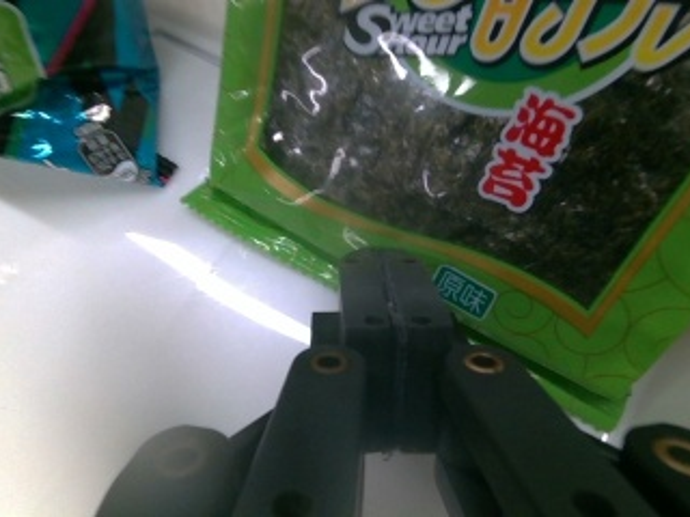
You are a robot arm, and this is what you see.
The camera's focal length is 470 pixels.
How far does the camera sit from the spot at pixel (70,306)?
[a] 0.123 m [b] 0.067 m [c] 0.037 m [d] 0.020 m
[a]
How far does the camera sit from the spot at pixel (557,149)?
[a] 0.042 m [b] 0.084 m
[b]
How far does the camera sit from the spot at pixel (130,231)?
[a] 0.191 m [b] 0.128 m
[b]
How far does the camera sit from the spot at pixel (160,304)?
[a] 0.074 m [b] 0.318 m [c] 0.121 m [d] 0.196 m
[c]
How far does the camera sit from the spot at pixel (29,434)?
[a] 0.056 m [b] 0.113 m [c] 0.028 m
[b]
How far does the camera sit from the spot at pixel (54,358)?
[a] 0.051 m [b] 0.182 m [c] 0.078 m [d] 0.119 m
[d]
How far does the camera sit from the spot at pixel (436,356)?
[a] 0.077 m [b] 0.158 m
[a]
